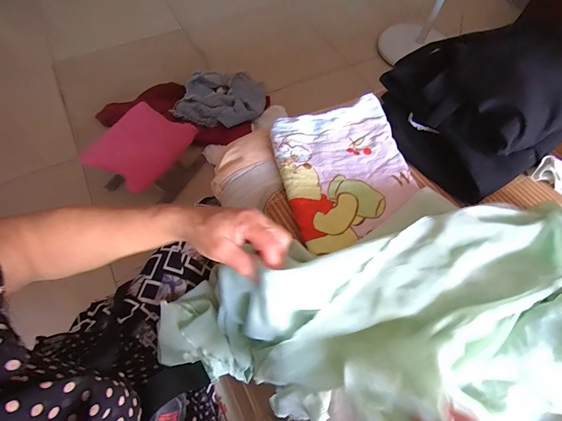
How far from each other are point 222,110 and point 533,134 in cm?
91.1

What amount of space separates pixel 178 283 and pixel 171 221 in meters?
0.191

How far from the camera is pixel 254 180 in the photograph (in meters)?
0.481

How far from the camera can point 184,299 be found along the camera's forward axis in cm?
44.9

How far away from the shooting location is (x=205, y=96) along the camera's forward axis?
3.759 ft

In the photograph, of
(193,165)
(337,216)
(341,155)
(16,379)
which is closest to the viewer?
(16,379)

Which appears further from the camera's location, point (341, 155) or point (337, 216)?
point (341, 155)

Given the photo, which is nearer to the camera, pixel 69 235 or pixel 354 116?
pixel 69 235

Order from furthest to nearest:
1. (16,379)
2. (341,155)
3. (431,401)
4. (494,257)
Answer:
(341,155) > (494,257) > (431,401) > (16,379)

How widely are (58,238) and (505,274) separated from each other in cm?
48.9

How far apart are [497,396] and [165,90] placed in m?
1.288

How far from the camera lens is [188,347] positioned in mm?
415

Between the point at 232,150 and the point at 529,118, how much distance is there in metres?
0.449

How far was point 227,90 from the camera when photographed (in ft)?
3.931

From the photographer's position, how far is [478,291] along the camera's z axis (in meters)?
0.323

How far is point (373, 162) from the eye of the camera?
47.7 cm

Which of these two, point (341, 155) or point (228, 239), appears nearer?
point (228, 239)

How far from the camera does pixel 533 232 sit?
37.2 centimetres

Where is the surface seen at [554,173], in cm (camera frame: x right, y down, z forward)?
(43.3, -5.9, 47.1)

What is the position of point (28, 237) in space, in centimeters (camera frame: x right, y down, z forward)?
(-24.8, 2.6, 29.3)

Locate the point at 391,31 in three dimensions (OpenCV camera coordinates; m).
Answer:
(0.535, -0.869, 1.445)

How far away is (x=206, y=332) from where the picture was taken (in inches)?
16.83

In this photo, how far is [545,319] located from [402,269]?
0.495 feet
